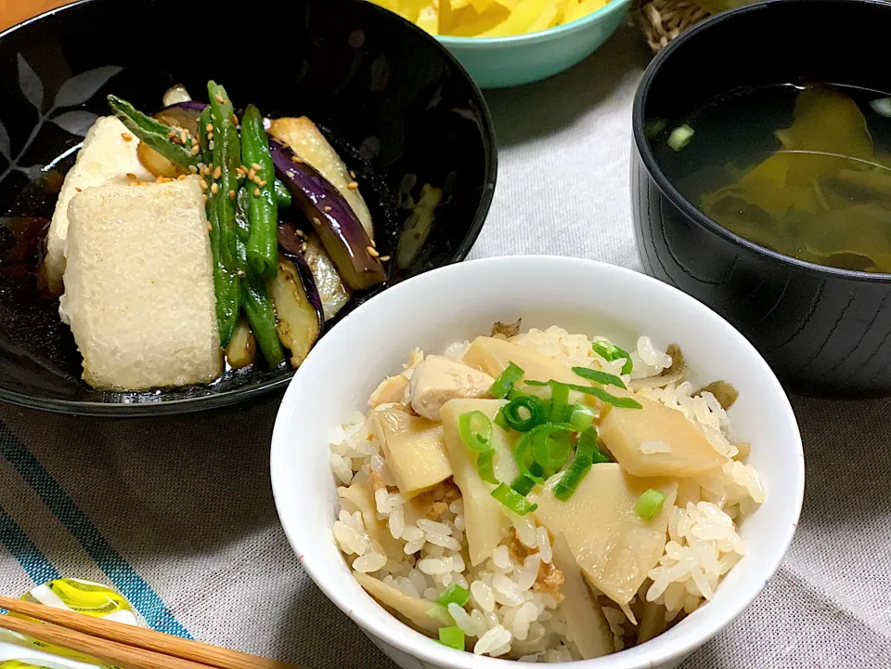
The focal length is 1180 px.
Pick the nearer of the green onion garnish at x=607, y=397 and the fried tofu block at x=141, y=287. Answer in a sentence.
Between the fried tofu block at x=141, y=287 and the green onion garnish at x=607, y=397, the nearer to the camera turns out to be the green onion garnish.
Is the cooked white rice further away from the camera than the green bean at x=225, y=166? Yes or no?
no
Which object lies further away from the lens, the spot at pixel x=409, y=444 or the spot at pixel x=727, y=153? Answer in a sentence.
Depth comparison of the spot at pixel x=409, y=444 and the spot at pixel x=727, y=153: the farther is the spot at pixel x=727, y=153.
What is the distance between the camera and the spot at pixel x=635, y=45? Answer in a sentence.
From the lens, the spot at pixel x=635, y=45 is about 47.8 centimeters away.
dist the fried tofu block at x=141, y=287 to the cooked white rice at x=512, y=579? Answer in a sentence.
Between the fried tofu block at x=141, y=287 and the cooked white rice at x=512, y=579, the distance is 14.5 centimeters.
Distance of the spot at pixel x=12, y=314 from the lens? Answer in a sentence.
From the viewpoint of this photo, the spot at pixel x=12, y=314 is 34.9 centimeters away.
